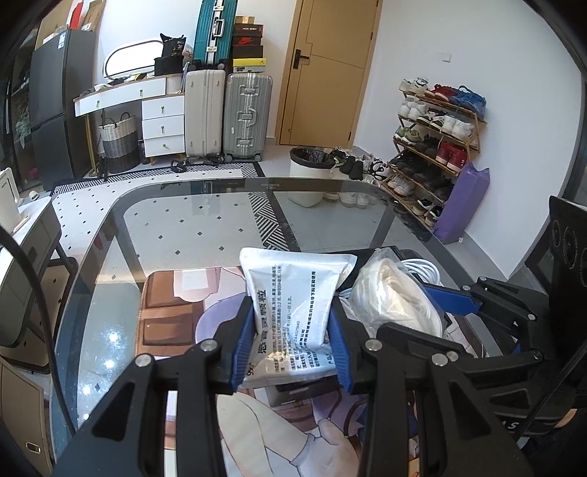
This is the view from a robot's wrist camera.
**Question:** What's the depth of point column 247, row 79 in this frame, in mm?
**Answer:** ~1276 mm

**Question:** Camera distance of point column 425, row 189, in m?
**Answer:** ~1.354 m

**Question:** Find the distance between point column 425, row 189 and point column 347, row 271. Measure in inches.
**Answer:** ~62.1 in

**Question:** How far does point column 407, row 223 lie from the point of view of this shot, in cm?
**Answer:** ~48.4 cm

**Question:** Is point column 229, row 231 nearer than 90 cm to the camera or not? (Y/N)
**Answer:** Y

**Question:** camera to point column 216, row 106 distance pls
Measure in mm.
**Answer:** ~1364 mm

